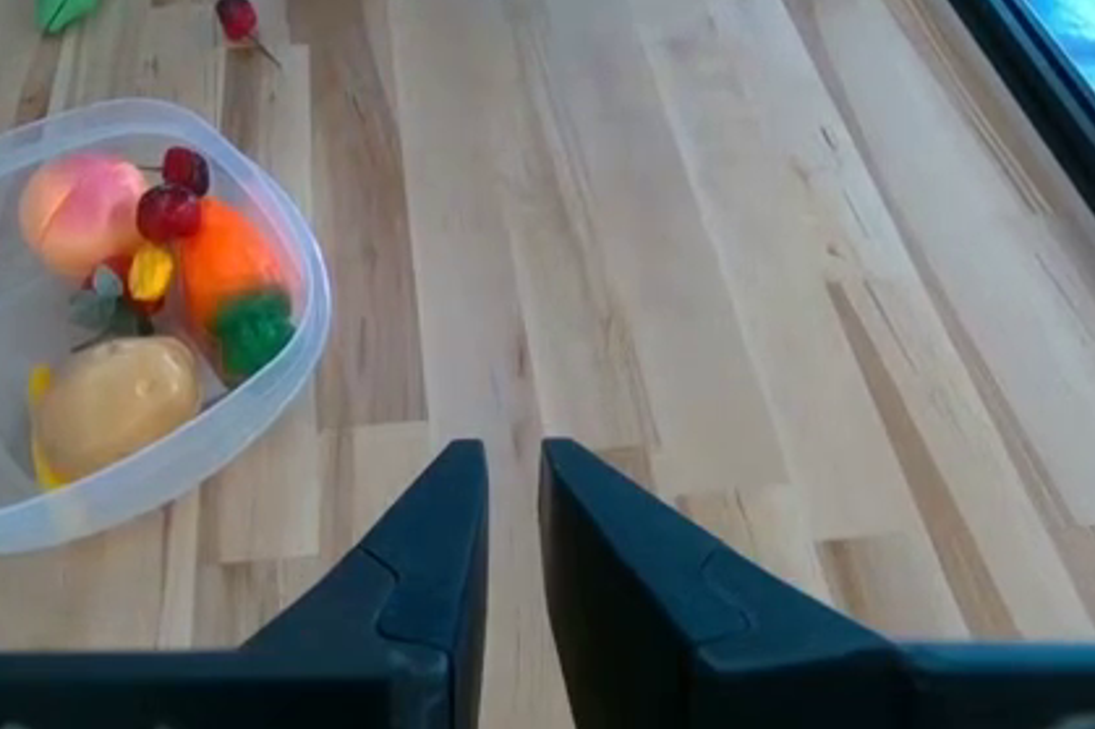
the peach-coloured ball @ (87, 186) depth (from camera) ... 334 mm
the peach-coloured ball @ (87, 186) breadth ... 50 mm
